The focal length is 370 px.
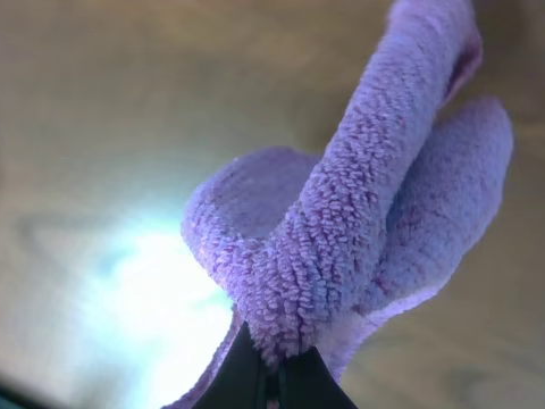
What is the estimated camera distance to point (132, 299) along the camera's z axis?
350mm

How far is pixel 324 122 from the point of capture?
1.026 feet

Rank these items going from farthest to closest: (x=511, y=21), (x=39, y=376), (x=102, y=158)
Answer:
1. (x=39, y=376)
2. (x=102, y=158)
3. (x=511, y=21)

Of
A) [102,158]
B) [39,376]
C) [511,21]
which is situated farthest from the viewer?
[39,376]

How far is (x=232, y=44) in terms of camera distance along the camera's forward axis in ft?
1.051

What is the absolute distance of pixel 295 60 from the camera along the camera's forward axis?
313 mm

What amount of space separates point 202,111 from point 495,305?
11.63 inches

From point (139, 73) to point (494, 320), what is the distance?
1.227ft

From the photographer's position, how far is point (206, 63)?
0.325 m

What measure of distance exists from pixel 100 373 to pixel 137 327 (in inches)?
2.54

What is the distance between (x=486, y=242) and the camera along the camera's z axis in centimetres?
29.9

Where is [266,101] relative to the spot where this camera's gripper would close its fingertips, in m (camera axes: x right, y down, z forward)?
(-0.003, -0.123, 0.224)

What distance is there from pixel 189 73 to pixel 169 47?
3.0cm

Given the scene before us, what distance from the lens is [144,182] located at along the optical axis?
0.340 metres

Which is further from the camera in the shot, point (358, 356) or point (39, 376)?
point (39, 376)

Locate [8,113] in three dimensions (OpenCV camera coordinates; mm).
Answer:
(-262, -91, 358)

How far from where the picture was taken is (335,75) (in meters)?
0.309

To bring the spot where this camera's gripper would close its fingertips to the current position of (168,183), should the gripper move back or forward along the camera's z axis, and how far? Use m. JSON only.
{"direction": "forward", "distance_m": 0.242}

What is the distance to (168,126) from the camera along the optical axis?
334 mm

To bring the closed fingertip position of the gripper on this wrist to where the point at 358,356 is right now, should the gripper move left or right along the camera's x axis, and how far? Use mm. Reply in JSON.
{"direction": "right", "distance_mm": 76}

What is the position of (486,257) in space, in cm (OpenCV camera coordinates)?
(17.3, 4.3, 30.0)

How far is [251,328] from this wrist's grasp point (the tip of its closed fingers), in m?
0.020

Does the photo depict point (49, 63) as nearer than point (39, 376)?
Yes

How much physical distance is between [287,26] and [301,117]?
7.8cm

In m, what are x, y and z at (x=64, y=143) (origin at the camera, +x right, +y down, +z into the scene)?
(-0.201, -0.059, 0.350)

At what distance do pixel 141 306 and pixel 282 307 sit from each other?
30.8cm

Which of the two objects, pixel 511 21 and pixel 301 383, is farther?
pixel 511 21
